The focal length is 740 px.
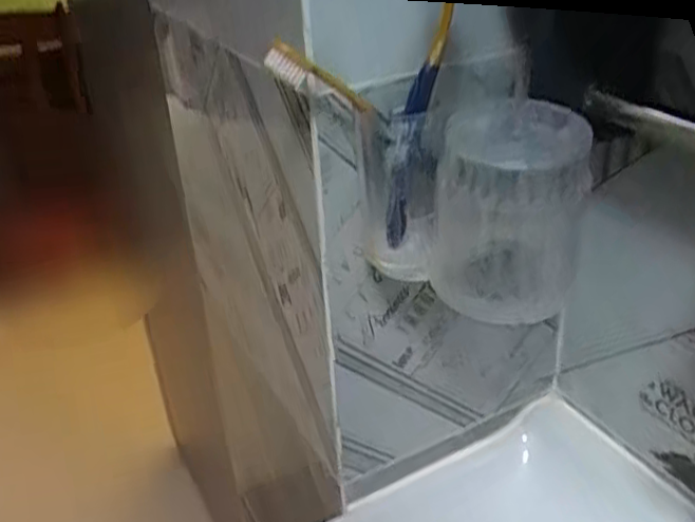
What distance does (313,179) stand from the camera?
17.51 inches

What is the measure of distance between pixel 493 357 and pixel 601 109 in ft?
0.719

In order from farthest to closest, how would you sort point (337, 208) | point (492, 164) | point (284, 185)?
1. point (284, 185)
2. point (337, 208)
3. point (492, 164)

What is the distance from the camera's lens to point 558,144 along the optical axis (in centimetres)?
35.3

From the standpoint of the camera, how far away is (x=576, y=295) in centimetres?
57.9

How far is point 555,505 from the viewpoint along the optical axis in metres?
0.565

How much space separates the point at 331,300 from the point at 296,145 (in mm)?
102

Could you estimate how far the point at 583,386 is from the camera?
1.969 ft

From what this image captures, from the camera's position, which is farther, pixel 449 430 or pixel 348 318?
pixel 449 430

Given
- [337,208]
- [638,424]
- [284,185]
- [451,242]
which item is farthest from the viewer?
[638,424]

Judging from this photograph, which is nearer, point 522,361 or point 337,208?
point 337,208

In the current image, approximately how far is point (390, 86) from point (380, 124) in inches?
2.49

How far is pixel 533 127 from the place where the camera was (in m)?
0.362

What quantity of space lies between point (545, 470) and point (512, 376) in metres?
0.077

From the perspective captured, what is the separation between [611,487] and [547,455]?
5.4 cm

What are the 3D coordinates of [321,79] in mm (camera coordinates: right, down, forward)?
(-14, -99, 403)

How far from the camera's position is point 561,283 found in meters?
0.378

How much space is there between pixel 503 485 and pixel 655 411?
0.428 ft

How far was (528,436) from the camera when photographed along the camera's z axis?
61.7 centimetres

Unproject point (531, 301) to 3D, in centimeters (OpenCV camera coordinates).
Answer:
(9.4, 2.1, 37.7)

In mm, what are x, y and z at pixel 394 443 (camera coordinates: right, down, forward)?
(36, 141, 571)

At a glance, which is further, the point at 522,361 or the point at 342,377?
the point at 522,361

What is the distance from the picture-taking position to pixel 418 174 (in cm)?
41.4
